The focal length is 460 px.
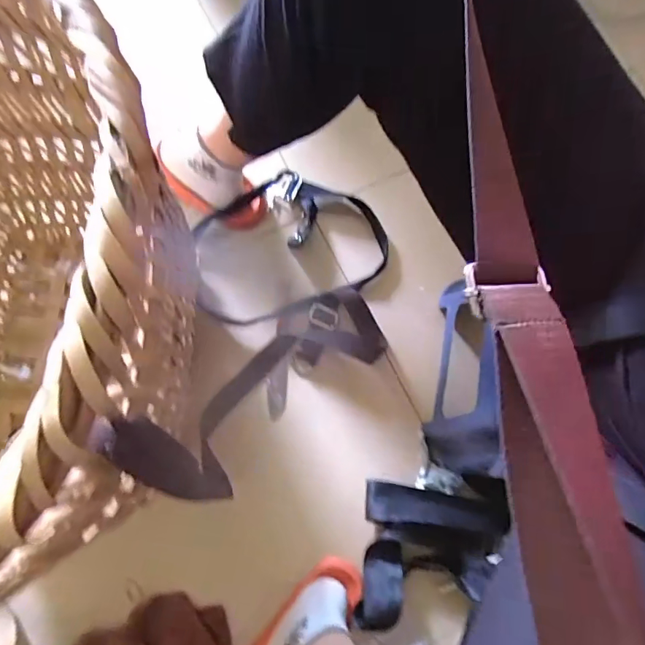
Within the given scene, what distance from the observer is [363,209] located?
69.9 centimetres

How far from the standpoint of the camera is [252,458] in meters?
0.680

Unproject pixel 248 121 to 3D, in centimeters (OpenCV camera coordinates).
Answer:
(-8.1, -22.1, 50.9)

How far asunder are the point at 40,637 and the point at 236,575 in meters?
0.249

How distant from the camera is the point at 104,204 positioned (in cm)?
23.4

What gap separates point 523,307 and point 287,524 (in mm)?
553

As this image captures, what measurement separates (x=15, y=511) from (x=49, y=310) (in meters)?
0.504

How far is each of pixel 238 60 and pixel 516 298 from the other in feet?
1.219

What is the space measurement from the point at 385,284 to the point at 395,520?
0.345 meters

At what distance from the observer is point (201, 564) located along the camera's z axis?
62.3 centimetres

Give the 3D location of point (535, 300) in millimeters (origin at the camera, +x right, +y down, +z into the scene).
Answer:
(101, -10, 218)

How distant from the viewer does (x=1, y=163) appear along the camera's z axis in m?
0.540

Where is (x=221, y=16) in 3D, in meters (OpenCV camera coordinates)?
(-0.182, -0.553, 0.835)

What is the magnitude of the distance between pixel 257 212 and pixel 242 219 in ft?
0.085

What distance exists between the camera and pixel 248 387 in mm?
651

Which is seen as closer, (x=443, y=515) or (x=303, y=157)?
(x=443, y=515)

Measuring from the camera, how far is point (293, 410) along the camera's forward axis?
690 mm

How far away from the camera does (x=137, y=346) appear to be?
11.13 inches

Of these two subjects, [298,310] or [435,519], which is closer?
[435,519]

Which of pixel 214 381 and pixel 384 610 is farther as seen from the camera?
pixel 214 381

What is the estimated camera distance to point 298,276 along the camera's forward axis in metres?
0.685
